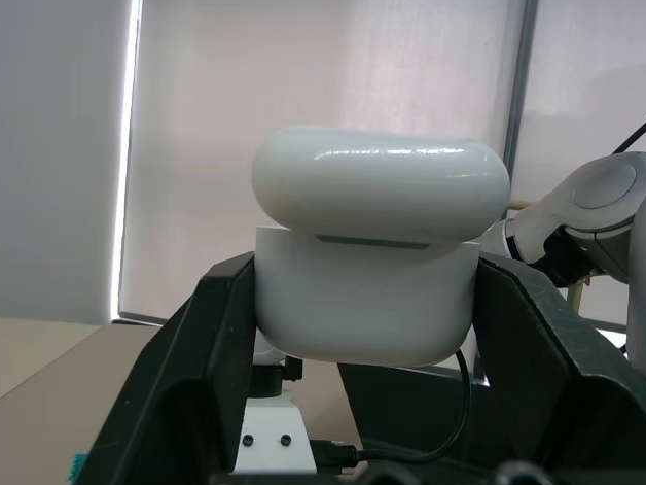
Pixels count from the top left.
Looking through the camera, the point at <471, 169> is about 7.4 cm away.
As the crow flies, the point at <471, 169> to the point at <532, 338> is 3.1 cm.
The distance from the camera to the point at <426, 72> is 95.9 cm.
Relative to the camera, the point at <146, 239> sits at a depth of 109.0 cm.
